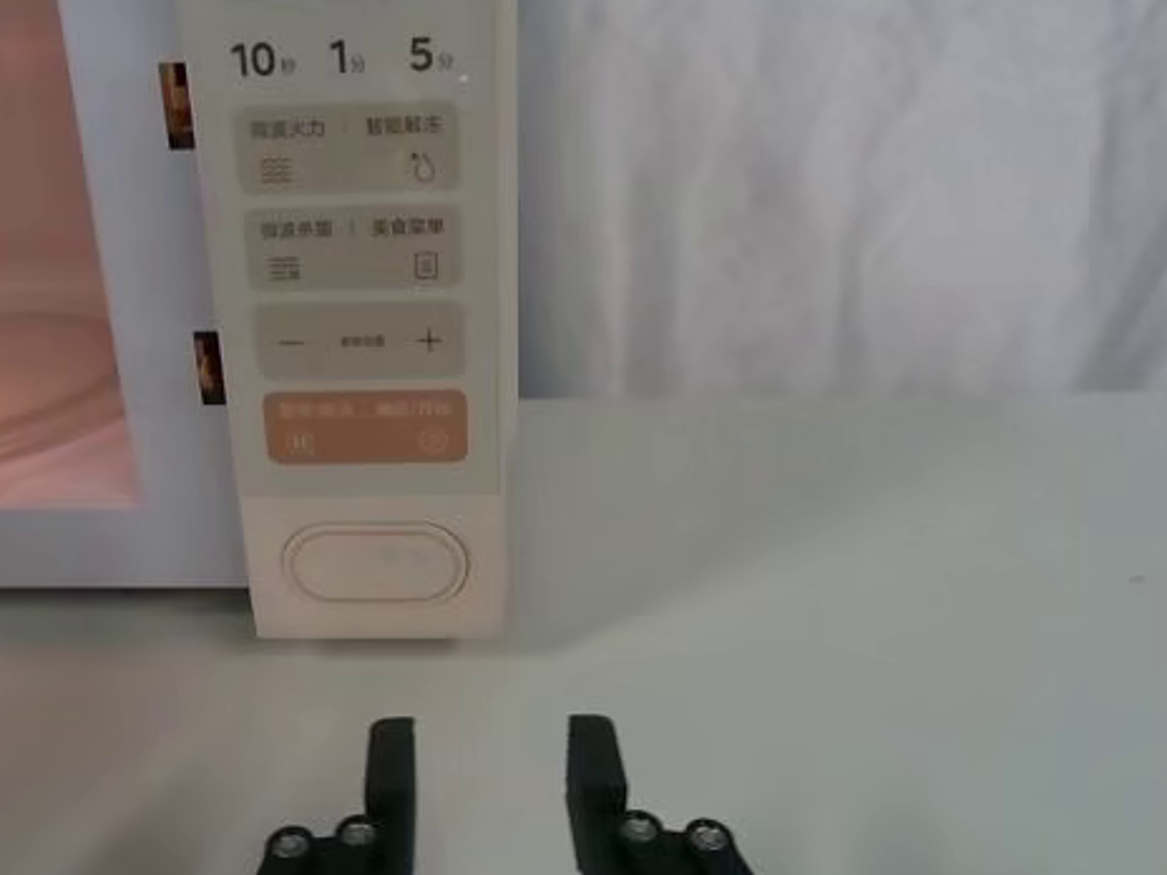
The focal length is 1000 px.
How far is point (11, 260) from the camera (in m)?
0.58
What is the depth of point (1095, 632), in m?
0.34
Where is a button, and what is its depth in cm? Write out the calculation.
Position in the image: (340, 564)
Edge pixels: (285, 564), (466, 564)
Size in the image = 466 − 285 = 181 px
Physical size ≈ 5.6 cm
Distance from the camera = focal length × physical size / size in the image = 1000 × 5.6 / 181 = 30.9 cm
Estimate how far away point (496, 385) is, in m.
0.28
